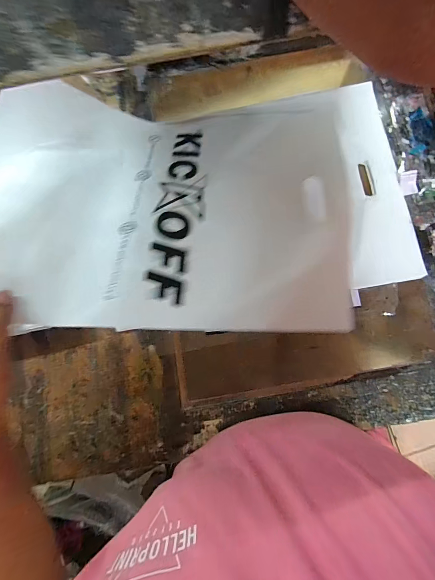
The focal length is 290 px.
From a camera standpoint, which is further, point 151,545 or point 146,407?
point 146,407

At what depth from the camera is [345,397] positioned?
45.5 centimetres

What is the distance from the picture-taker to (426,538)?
20.0 cm

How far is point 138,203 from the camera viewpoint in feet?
1.272

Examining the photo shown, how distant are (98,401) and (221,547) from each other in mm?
326

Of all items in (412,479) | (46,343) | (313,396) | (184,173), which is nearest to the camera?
(412,479)

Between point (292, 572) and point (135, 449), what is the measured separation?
0.330 meters

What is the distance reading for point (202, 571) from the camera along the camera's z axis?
22.0cm

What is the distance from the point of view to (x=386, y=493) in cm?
23.4

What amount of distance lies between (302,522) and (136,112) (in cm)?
63.3

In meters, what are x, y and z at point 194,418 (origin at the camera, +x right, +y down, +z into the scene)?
(-0.033, 0.192, 0.481)

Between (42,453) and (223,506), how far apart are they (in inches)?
14.13

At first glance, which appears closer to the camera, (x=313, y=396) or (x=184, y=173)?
(x=184, y=173)

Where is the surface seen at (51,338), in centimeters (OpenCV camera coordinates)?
(-26.4, 7.1, 50.6)

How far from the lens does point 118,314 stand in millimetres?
317

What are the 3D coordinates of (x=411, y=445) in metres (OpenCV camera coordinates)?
(0.838, 0.656, 1.273)

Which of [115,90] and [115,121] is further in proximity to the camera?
[115,90]

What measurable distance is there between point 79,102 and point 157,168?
152 millimetres

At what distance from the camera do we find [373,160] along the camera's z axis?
45.6 centimetres

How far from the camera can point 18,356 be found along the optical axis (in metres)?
0.499

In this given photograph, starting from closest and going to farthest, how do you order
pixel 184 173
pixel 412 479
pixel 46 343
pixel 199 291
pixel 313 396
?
1. pixel 412 479
2. pixel 199 291
3. pixel 184 173
4. pixel 313 396
5. pixel 46 343

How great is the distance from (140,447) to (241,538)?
286 mm

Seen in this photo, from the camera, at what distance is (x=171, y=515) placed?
26.8 centimetres
